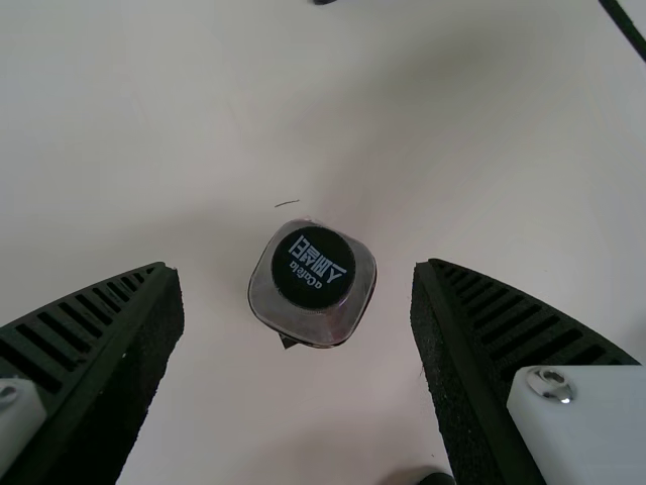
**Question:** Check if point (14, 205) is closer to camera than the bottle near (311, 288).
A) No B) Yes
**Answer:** A

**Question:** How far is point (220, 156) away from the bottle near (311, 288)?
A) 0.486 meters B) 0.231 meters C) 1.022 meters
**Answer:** B

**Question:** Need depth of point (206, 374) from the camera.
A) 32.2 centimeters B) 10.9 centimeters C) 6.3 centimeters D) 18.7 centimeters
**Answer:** A

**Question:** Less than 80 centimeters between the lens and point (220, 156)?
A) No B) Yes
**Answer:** B

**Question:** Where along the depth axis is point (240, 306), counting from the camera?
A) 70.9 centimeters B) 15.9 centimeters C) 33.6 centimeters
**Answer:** C

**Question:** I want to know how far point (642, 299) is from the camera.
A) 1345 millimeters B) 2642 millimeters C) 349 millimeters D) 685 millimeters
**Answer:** C

